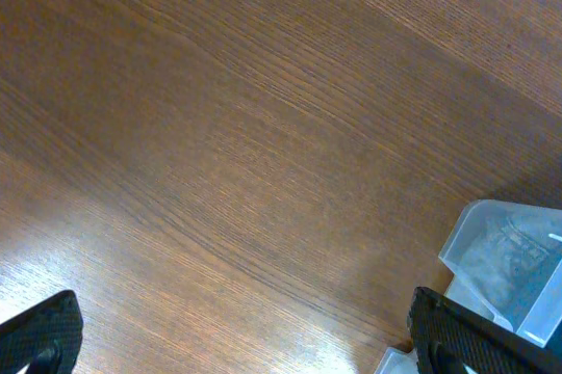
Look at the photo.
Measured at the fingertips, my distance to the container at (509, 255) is 9.8 inches.
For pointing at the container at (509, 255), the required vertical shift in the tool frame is down.
